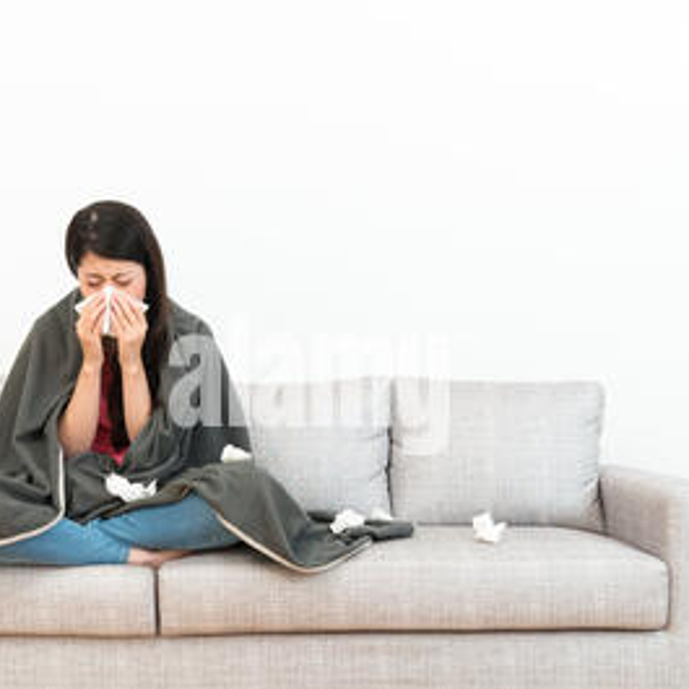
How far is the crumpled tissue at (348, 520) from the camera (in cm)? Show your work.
Edges: (329, 525), (365, 516)
Actual span ≈ 8.5 cm
Span in pixels = √((365 - 329)² + (525 - 516)²) = 37 px
Focal length ≈ 1090 px
Depth = focal length × actual span / span in pixels = 1090 × 8.5 / 37 = 250.4 cm
